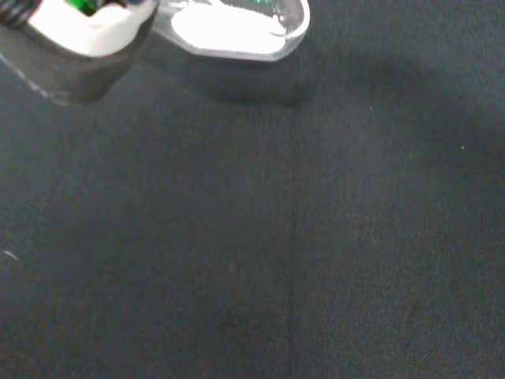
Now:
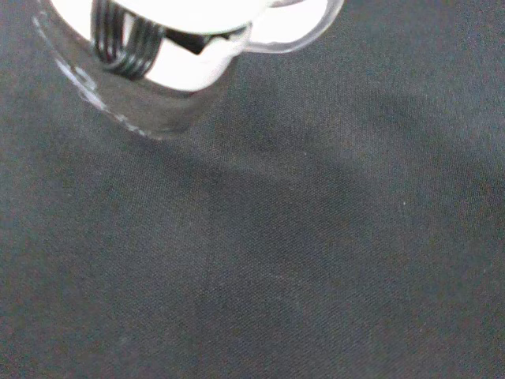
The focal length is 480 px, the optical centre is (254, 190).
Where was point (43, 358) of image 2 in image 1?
[167, 282]
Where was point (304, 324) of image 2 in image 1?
[380, 251]
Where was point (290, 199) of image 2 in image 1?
[360, 145]
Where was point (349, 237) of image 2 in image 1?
[415, 176]
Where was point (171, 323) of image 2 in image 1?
[268, 253]
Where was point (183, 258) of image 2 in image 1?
[272, 200]
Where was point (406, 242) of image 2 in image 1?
[467, 178]
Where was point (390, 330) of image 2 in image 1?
[456, 254]
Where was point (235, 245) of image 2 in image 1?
[315, 187]
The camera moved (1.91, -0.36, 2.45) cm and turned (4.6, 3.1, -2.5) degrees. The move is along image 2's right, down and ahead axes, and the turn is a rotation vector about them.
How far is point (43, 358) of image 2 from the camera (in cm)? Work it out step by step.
Match in image 1: (167, 282)
Lens distortion: small
With the camera's turn undone = (167, 282) rotated by (-4.6, -3.1, 2.5) degrees = (133, 319)
Shift in x = 133 - 43 = 90 px
Pixels from centre = 133 - 254 = -121 px
Depth = (focal length × move right - pixels from centre × move ahead) / shift = (480 × 1.91 - (-121) × 2.45) / 90 = (916.8 - (-296.45)) / 90 = 1213.25 / 90 = 13.5 cm
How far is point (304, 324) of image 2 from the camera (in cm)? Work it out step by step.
Match in image 1: (380, 251)
Lens distortion: small
With the camera's turn undone = (380, 251) rotated by (-4.6, -3.1, 2.5) degrees = (351, 295)
Shift in x = 351 - 304 = 47 px
Pixels from centre = 351 - 254 = 97 px
Depth = (focal length × move right - pixels from centre × move ahead) / shift = (480 × 1.91 - 97 × 2.45) / 47 = (916.8 - 237.65) / 47 = 679.15 / 47 = 14.4 cm
